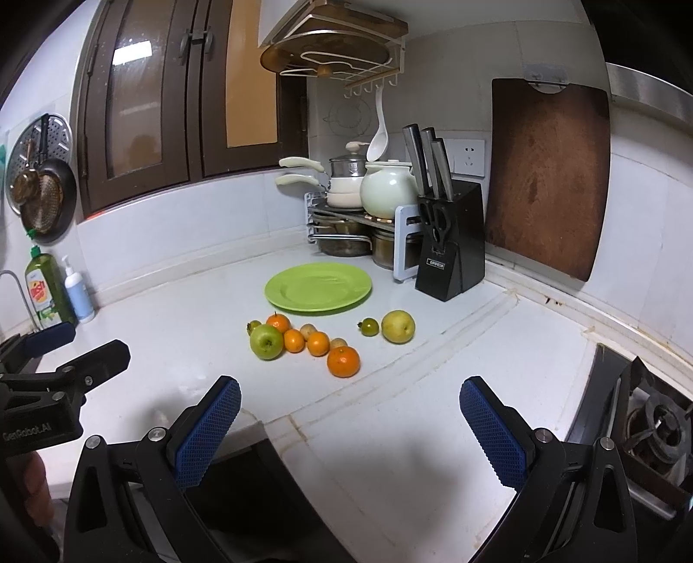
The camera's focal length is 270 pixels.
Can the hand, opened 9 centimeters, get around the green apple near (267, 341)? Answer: Yep.
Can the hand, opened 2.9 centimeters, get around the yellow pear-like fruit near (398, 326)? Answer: Nope.
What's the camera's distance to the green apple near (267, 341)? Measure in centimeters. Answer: 35.8 centimeters.
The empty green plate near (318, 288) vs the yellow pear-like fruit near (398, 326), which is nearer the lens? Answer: The yellow pear-like fruit.
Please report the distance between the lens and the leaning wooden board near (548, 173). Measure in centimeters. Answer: 37.3 centimeters.
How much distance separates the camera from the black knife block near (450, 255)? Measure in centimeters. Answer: 47.6 centimeters.
